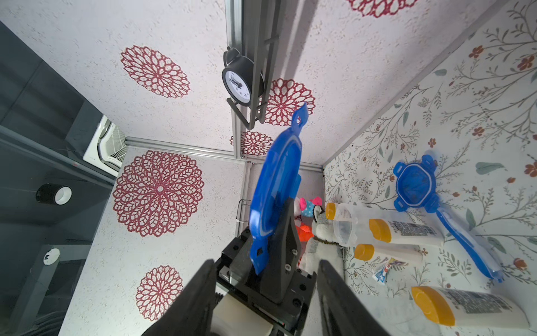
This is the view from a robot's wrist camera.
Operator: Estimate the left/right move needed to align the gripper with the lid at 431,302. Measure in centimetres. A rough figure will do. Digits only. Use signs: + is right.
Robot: 19
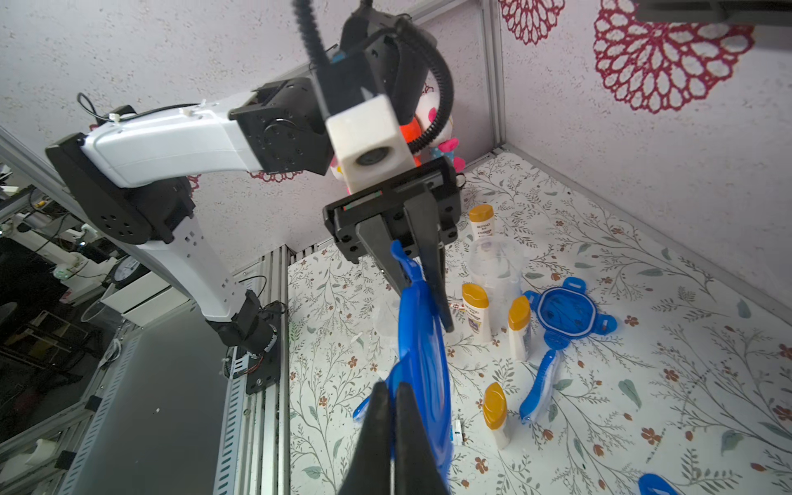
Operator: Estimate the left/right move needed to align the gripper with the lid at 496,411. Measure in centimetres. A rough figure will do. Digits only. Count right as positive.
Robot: 11
